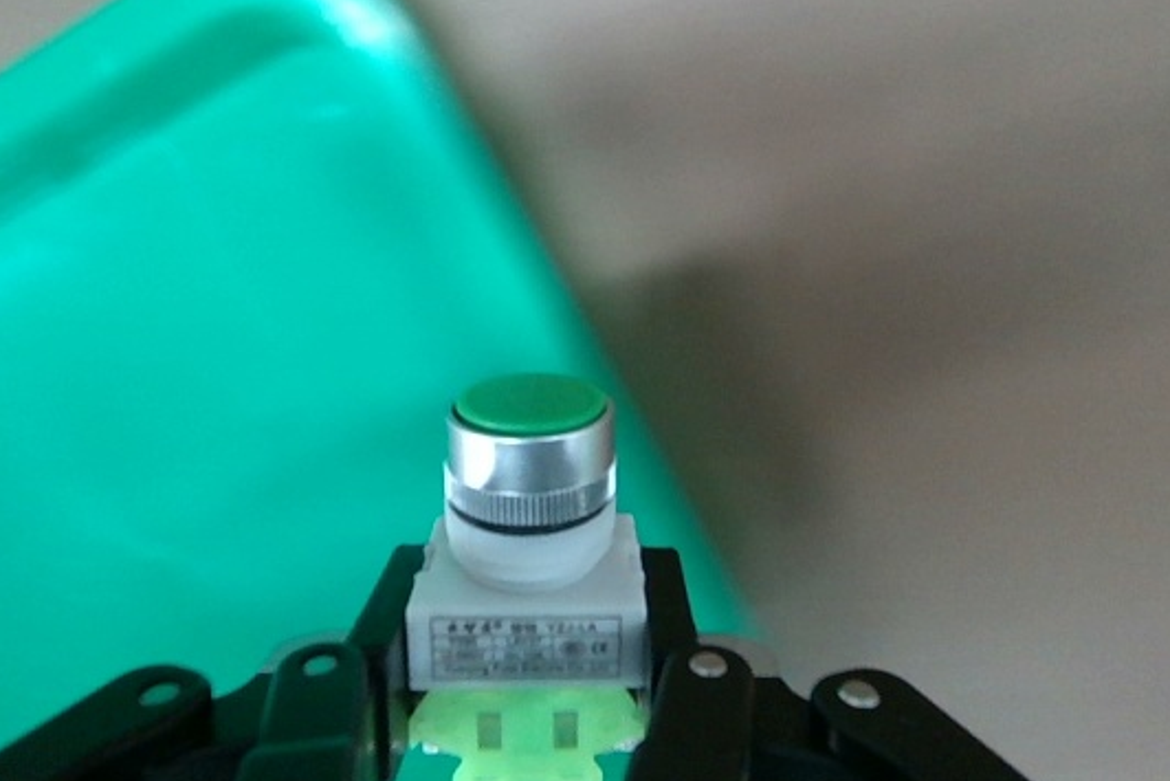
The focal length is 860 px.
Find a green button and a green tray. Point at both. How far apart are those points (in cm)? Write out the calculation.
Green button: pixel (520, 405), depth ≈ 13.8 cm
Green tray: pixel (201, 262), depth ≈ 23.9 cm
Gap in the image plane ≈ 10.1 cm
Depth gap = 23.9 − 13.8 = 10.1 cm
Distance = √(gap in the image plane² + depth gap²) = √(10.1² + 10.1²) = 14.3 cm
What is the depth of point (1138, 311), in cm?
22.0
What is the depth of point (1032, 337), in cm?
22.5
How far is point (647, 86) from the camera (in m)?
0.21
